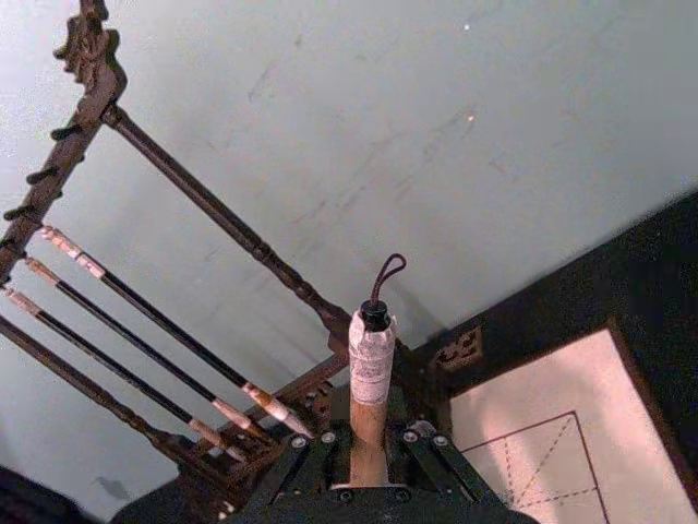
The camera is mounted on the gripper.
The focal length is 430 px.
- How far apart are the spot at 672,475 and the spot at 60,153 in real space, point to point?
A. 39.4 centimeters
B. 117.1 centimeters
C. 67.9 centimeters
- A.
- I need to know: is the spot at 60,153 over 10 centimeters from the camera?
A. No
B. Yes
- B.
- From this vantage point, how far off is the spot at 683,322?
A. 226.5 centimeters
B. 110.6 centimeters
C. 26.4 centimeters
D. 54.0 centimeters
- C.
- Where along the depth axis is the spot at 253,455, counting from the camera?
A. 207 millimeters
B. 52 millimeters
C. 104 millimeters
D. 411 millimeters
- D.
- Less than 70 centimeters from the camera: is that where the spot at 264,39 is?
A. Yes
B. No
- A.
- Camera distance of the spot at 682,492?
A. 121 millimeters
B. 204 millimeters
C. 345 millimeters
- B.
